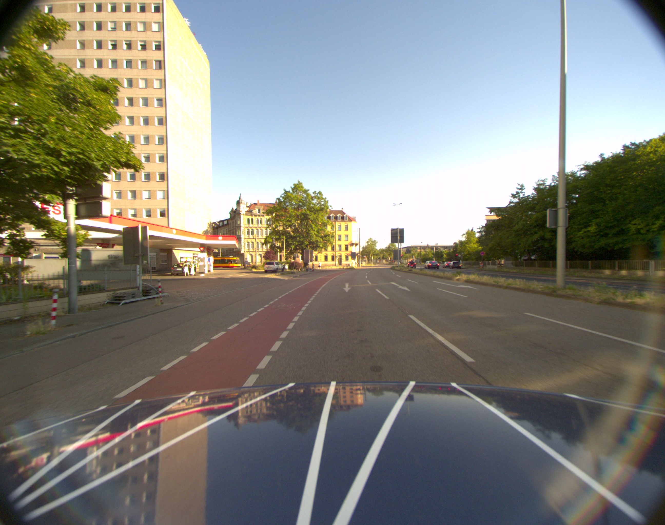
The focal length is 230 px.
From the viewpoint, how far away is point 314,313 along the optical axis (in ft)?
24.8

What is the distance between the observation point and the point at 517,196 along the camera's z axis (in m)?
33.1

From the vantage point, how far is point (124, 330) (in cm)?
634

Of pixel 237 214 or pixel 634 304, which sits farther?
pixel 237 214

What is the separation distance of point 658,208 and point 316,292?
79.8ft

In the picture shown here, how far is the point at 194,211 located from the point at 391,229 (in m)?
35.2

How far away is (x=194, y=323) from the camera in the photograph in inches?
269

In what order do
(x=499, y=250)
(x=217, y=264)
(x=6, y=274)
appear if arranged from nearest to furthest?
(x=6, y=274), (x=499, y=250), (x=217, y=264)

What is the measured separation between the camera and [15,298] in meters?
7.53

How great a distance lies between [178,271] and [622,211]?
4029cm

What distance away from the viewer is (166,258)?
1396 inches

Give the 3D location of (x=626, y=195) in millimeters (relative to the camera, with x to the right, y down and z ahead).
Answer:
(22216, -5232, 17717)

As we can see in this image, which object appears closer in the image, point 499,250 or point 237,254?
point 499,250

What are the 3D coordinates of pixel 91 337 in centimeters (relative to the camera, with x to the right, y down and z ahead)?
(-589, 175, 568)

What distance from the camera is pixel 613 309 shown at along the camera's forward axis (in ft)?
22.3

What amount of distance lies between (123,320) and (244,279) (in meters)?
14.4

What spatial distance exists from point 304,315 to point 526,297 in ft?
29.4

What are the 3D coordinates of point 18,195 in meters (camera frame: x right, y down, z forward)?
(-7.95, -1.75, 5.89)

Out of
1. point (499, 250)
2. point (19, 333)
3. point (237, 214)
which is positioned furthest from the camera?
point (237, 214)

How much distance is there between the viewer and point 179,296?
11576 mm

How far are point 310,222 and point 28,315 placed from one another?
37.2 m

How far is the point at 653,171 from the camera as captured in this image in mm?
18270

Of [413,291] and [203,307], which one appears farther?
[413,291]
